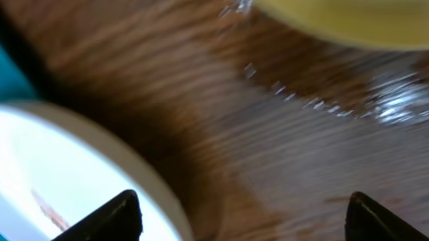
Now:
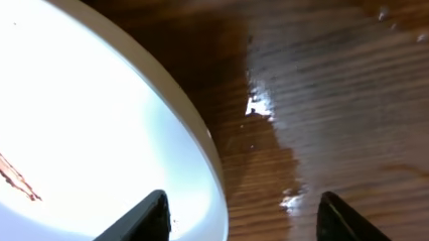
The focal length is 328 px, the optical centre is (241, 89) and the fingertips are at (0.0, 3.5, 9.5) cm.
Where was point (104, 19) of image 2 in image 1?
[96, 127]
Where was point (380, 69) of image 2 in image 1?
[291, 126]
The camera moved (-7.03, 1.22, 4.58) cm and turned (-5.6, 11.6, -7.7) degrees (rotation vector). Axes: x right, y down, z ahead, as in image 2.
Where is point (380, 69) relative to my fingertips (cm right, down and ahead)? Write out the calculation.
In image 1: (291, 126)
Lens distortion: small
With the camera's turn undone = (291, 126) rotated by (5.6, -11.6, 7.7) degrees = (221, 95)
Parallax in x = 221 - 380 = -159 px
Pixels from centre = 221 - 241 = -20 px
Depth = (focal length × move right - pixels from centre × move ahead) / parallax = (328 × (-7.03) - (-20) × 4.58) / (-159) = (-2305.84 - (-91.6)) / (-159) = -2214.24 / (-159) = 13.9 cm
Right of the camera = (x - centre x) × depth / focal length = (380 - 241) × 13.9 / 328 = 5.9 cm
Down from the camera = (y - centre y) × depth / focal length = (69 - 89) × 13.9 / 328 = -0.8 cm
From the fingertips = (right, down, depth) - fingertips = (5.9, -0.8, 13.9) - (0.0, 3.5, 9.5) = (5.9, -4.3, 4.4) cm
If I closed now, would that point be between the fingertips? no
